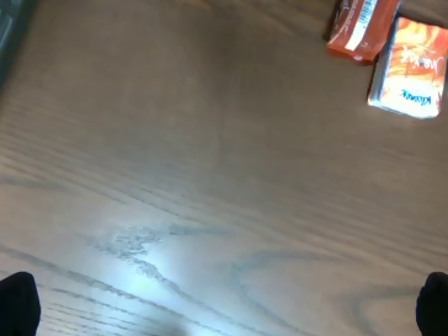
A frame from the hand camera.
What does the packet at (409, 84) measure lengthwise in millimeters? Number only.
75

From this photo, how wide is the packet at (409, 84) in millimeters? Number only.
54

